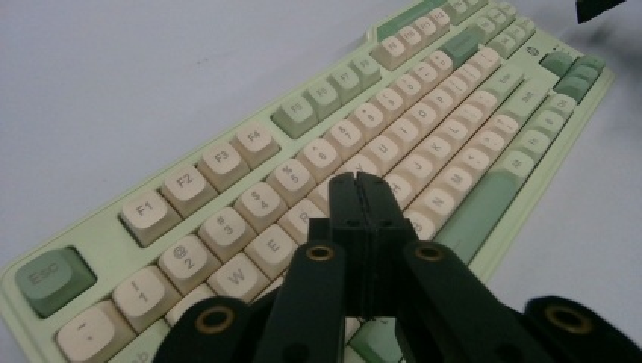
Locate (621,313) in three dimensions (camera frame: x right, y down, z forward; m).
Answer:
(0.153, 0.067, 0.167)

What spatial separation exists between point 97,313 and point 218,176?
67 millimetres

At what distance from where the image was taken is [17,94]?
0.206 m

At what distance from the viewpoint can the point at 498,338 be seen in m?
0.046

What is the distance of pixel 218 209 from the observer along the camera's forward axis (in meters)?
0.145

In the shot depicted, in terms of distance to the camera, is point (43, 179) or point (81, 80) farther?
point (81, 80)

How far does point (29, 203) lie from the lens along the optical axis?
169 millimetres

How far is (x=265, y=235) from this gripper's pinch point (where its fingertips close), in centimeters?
4.4

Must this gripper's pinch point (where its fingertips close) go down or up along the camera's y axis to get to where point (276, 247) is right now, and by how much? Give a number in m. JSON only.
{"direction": "down", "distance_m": 0.020}

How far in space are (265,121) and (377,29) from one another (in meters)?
0.118

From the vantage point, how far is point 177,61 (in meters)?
0.239

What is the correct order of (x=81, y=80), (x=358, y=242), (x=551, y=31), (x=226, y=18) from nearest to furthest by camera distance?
1. (x=358, y=242)
2. (x=81, y=80)
3. (x=226, y=18)
4. (x=551, y=31)

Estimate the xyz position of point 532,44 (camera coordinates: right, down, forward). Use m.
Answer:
(0.164, -0.107, 0.253)

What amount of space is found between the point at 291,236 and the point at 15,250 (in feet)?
0.440

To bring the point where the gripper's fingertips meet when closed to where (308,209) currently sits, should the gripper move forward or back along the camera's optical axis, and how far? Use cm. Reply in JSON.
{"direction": "forward", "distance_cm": 3.4}

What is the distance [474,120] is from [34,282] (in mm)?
217

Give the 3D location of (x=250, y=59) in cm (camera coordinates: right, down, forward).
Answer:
(-5.3, -9.2, 24.8)

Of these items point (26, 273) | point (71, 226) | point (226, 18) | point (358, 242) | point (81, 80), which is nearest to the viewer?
point (358, 242)

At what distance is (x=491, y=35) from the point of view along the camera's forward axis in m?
0.242

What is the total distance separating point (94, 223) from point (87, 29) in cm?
19.1

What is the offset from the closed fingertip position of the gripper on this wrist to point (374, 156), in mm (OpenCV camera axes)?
(18, -20, 55)

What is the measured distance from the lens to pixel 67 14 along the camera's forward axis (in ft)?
0.827

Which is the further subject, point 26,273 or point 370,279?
point 26,273

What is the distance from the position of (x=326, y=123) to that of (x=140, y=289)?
0.116 meters

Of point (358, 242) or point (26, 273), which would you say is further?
point (26, 273)

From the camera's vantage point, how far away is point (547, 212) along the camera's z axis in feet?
0.646

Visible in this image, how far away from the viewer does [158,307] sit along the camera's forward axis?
119 millimetres
